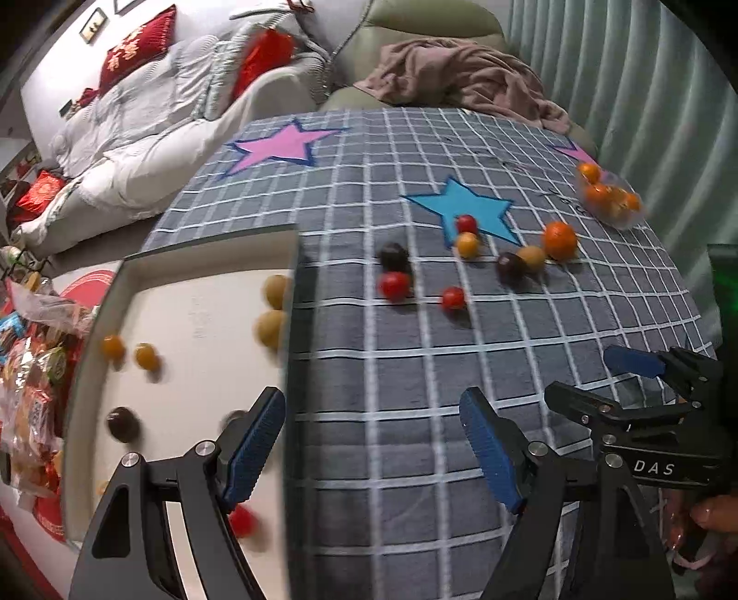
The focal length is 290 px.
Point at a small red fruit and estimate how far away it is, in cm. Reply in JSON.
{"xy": [393, 284], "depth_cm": 20.4}
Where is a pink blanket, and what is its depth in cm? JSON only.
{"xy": [419, 74], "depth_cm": 63.3}
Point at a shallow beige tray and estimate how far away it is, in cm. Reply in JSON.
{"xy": [190, 298], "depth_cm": 21.9}
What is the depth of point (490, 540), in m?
0.120
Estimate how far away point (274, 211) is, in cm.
28.6
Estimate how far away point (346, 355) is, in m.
0.192
